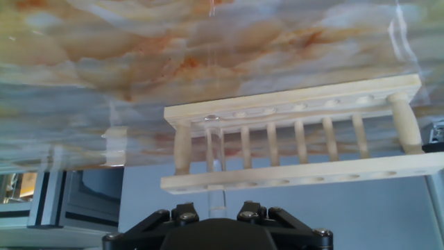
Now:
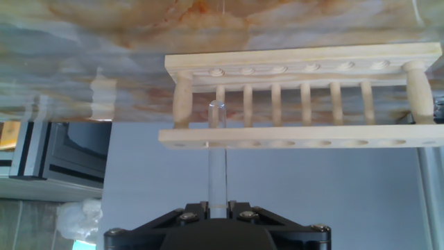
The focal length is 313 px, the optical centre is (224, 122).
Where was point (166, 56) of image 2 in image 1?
[165, 108]
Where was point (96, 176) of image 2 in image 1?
[111, 220]
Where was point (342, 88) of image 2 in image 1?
[334, 122]
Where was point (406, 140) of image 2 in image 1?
[397, 171]
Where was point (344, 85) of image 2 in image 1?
[336, 119]
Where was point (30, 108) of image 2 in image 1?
[45, 160]
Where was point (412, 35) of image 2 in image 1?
[391, 71]
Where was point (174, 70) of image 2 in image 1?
[173, 120]
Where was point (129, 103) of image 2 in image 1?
[137, 148]
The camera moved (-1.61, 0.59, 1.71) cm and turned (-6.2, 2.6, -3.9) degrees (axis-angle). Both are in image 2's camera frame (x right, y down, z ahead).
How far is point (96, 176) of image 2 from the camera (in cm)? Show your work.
Same point in image 1: (111, 220)
Lens distortion: small
Corrected for the turn = (111, 220) rotated by (6.2, -2.6, 3.9) degrees = (93, 177)
Shift in x = 93 − 96 = -3 px, too small to triangulate
Depth by eye ≈ 75.5 cm
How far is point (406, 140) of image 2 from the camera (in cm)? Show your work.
Same point in image 1: (397, 171)
Lens distortion: small
Corrected for the turn = (397, 171) rotated by (6.2, -2.6, 3.9) degrees = (374, 147)
Shift in x = 374 − 406 = -32 px
Pixels from centre = 374 − 224 = 150 px
Depth = (focal length × move right − pixels from centre × move ahead) ÷ shift = (313 × (-1.61) − 150 × 1.71) ÷ (-32) = (-503.93 − 256.5) ÷ (-32) = -760.43 ÷ (-32) = 23.8 cm
